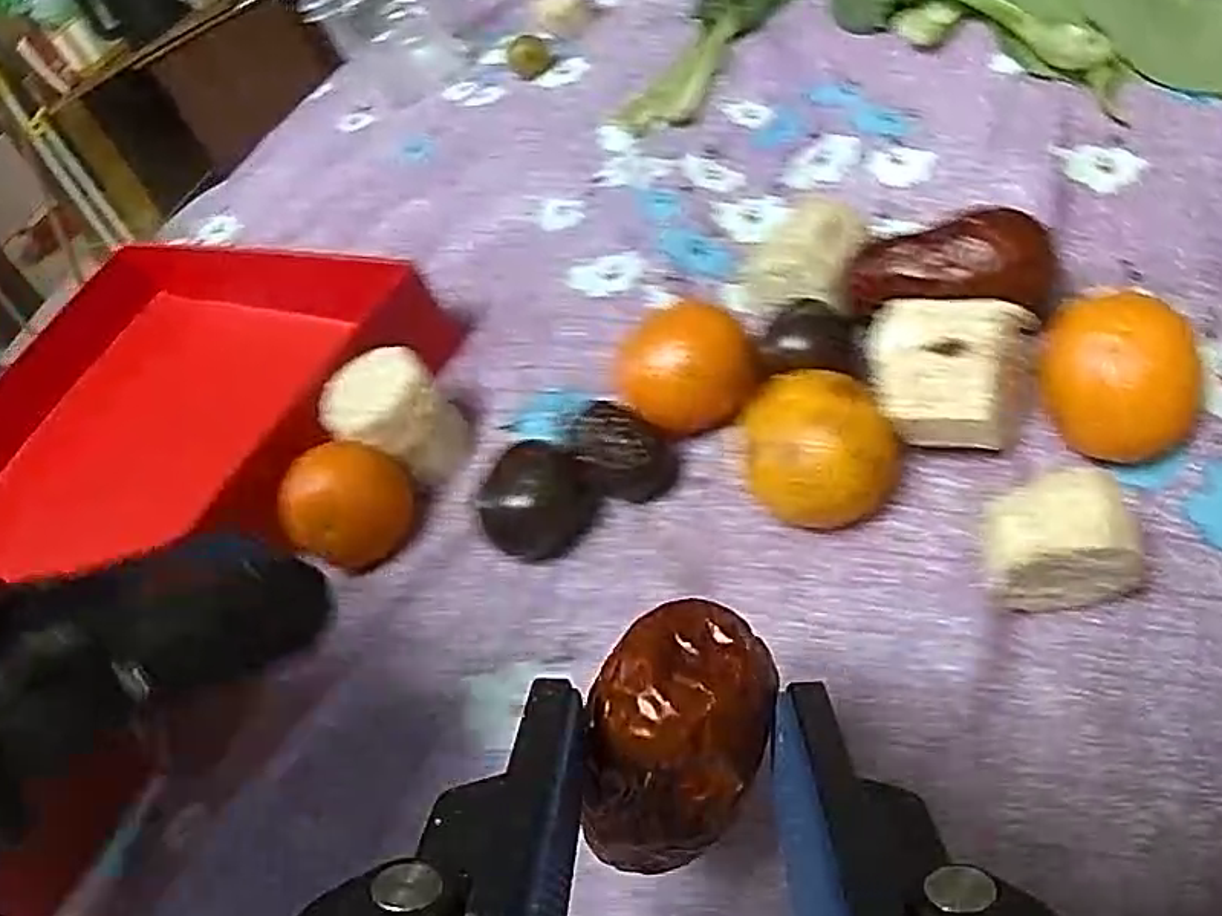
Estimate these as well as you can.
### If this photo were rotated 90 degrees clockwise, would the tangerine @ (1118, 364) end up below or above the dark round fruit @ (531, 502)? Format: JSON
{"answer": "below"}

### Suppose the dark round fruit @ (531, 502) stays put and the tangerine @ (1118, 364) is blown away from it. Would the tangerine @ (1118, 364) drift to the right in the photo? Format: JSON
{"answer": "yes"}

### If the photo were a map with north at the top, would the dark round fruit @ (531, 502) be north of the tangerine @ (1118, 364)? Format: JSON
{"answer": "no"}

